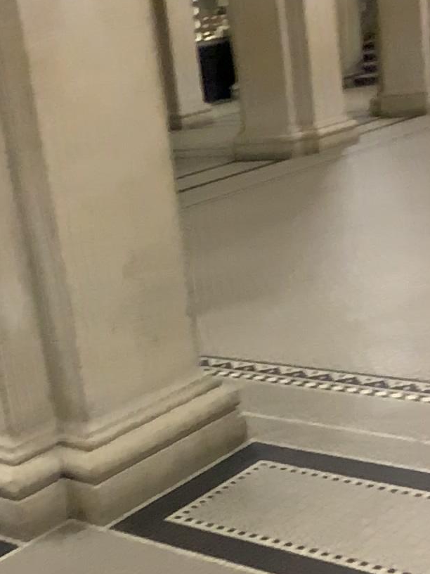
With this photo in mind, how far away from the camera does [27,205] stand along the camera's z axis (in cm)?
320

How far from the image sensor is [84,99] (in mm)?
3276

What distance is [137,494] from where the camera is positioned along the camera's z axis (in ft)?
11.1

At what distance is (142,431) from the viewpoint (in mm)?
3421

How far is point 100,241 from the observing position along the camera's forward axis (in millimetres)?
3348

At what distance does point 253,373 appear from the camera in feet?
14.5

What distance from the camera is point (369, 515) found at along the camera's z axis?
10.2 feet

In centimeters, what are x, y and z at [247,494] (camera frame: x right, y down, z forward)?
(10, 63, 334)

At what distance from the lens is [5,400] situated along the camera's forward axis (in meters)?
3.34

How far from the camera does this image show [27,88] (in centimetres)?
313
